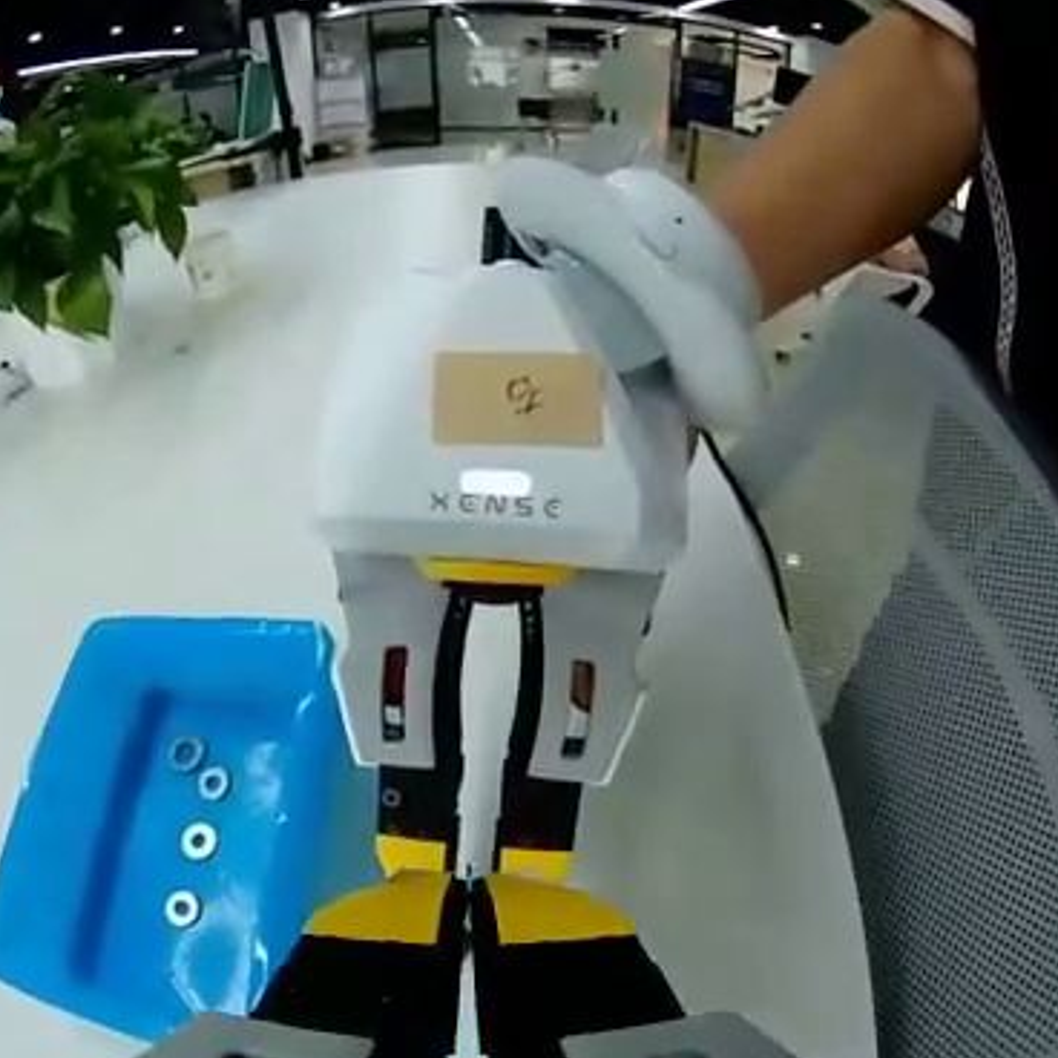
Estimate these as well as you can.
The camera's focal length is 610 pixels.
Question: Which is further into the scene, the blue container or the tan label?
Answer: the blue container

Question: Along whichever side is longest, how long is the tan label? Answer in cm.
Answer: approx. 2.5 centimetres

